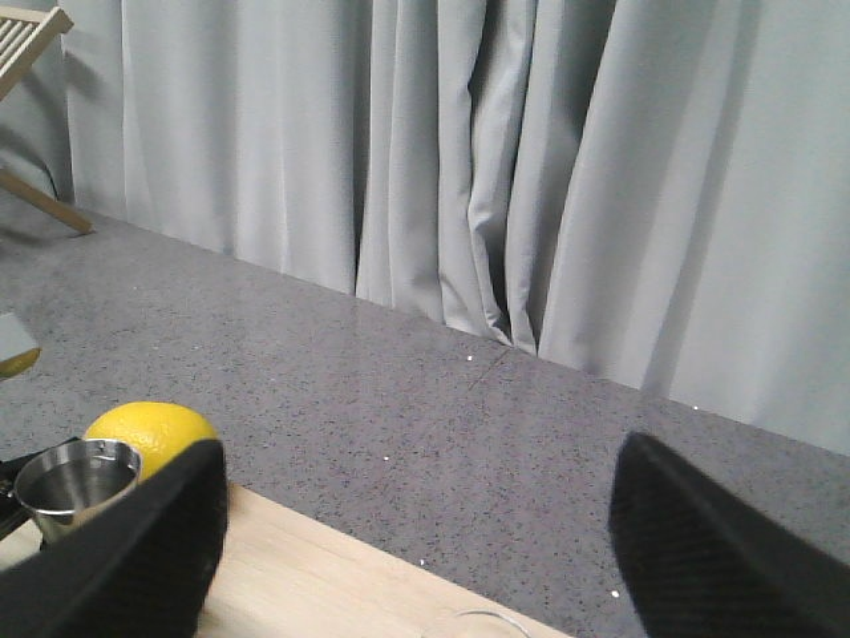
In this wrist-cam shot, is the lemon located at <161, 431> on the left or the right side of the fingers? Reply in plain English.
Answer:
It's left for the lemon located at <161, 431>.
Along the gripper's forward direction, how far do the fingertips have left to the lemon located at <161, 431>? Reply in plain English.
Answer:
Roughly 235 millimeters.
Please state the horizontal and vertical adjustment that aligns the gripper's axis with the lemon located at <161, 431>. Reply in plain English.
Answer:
You'd move 154 millimeters to the left and 132 millimeters down.
